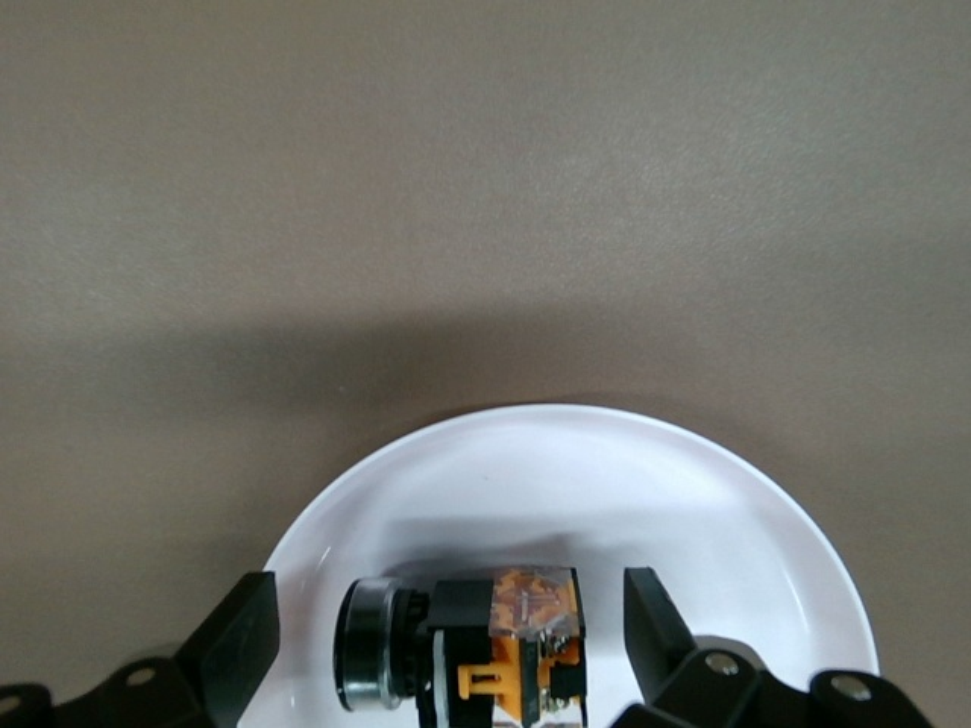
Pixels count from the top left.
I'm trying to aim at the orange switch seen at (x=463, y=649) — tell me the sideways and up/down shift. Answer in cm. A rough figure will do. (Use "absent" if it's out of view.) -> right by 0; down by 1
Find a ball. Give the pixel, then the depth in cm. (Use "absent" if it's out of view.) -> absent
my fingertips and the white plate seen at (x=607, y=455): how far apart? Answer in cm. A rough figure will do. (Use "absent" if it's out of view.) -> 6
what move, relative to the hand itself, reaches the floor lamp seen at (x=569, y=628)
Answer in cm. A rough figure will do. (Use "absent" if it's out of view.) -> absent
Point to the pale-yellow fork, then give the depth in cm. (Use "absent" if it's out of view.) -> absent
